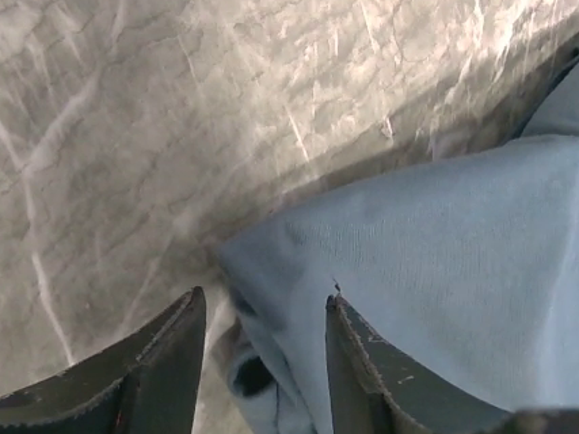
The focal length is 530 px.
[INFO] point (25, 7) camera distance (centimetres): 12.2
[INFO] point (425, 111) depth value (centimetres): 20.0
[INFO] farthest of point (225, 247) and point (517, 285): point (517, 285)
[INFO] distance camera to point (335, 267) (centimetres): 16.4
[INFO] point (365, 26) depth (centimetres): 17.5
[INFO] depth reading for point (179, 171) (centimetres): 15.3
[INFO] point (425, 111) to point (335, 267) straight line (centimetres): 7.5
